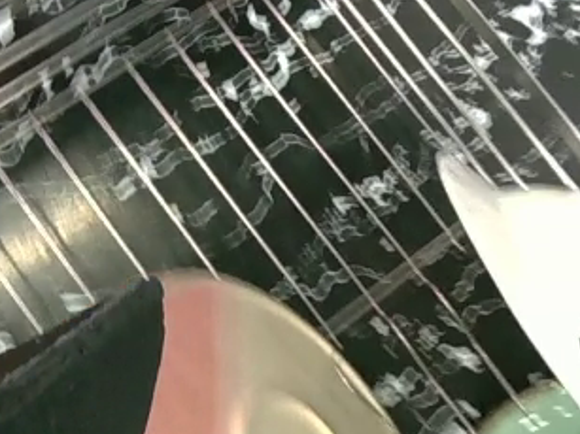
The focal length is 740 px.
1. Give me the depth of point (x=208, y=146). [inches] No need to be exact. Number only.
18
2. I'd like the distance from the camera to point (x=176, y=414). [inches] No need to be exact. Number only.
10
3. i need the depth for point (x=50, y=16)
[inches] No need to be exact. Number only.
18
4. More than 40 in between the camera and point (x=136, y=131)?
No
